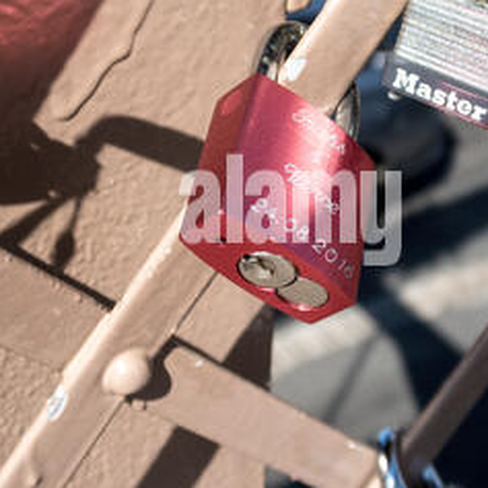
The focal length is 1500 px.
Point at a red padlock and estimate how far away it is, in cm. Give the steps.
Position in the image: (281, 200)
Opposite edges: (248, 79), (316, 320)
Apparent span = √((316 − 248)² + (320 − 79)²) = 250 px
Real span ≈ 5.6 cm
Depth = focal length × real span / apparent span = 1500 × 5.6 / 250 = 33.6 cm
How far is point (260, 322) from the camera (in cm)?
48.4
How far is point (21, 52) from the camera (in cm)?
37.7
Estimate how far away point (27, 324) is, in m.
0.37
